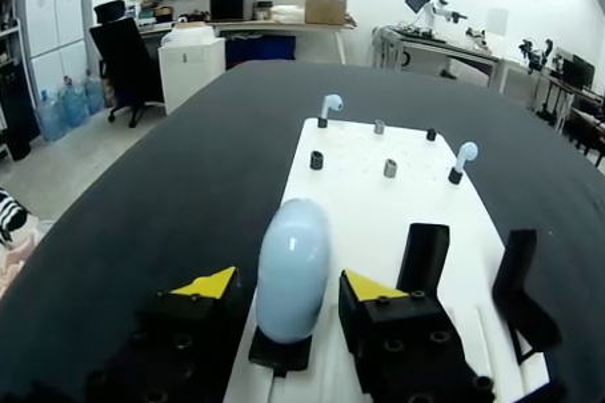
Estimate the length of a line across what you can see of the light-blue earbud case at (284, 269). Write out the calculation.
True span ≈ 2.3 cm
Opposite edges: (257, 267), (329, 274)
Span in pixels = √((329 - 257)² + (274 - 267)²) = 72 px
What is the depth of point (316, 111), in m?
0.355
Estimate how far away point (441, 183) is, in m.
0.211
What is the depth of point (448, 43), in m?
1.887
